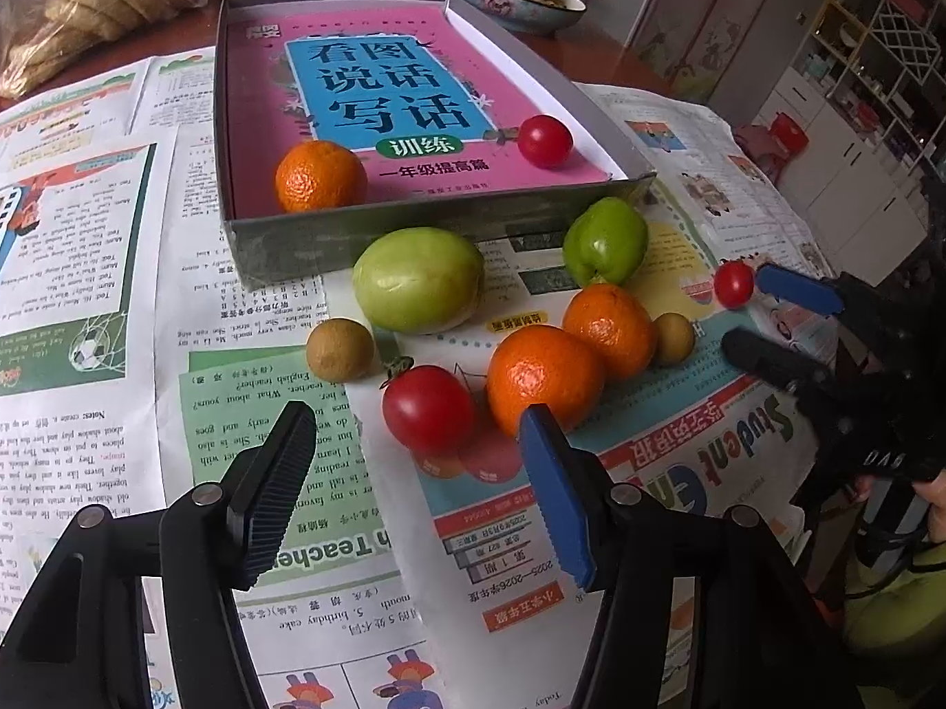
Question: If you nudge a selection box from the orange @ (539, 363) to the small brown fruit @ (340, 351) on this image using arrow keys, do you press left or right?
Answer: left

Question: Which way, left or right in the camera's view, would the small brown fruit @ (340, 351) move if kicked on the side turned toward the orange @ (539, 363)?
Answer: left

